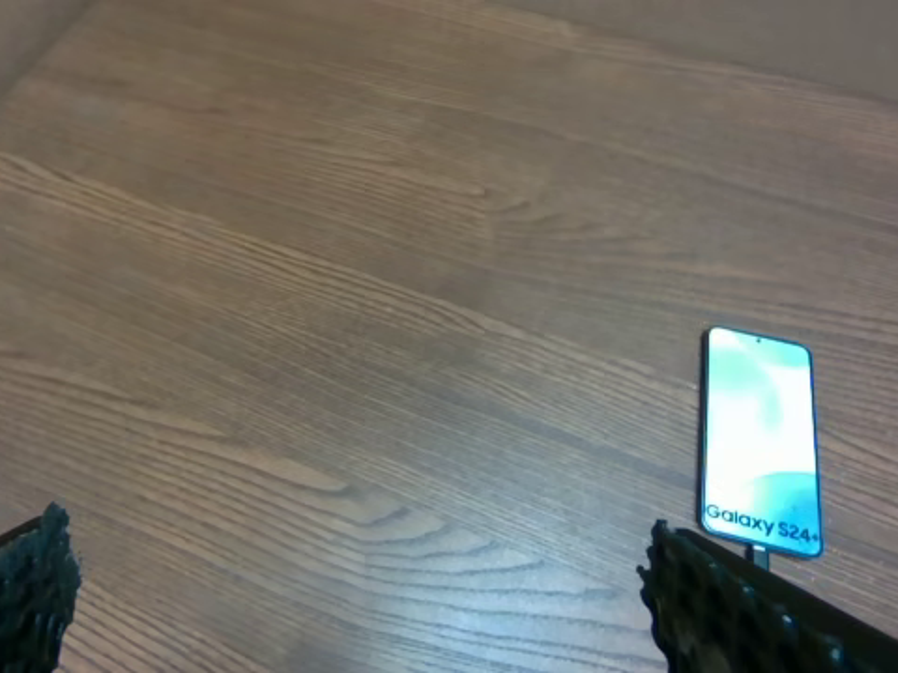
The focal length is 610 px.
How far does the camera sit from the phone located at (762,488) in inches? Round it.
16 inches.
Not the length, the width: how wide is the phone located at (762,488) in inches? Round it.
3 inches.
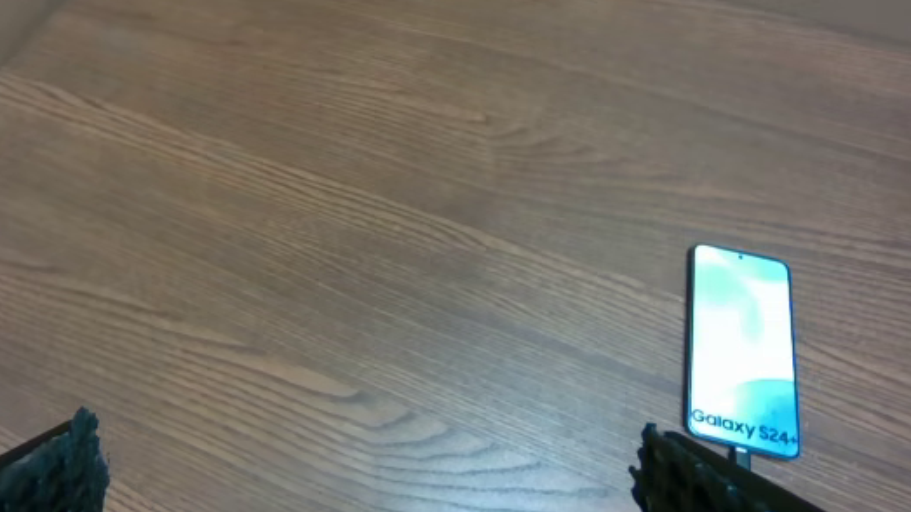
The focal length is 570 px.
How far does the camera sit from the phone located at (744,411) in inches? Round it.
16 inches.
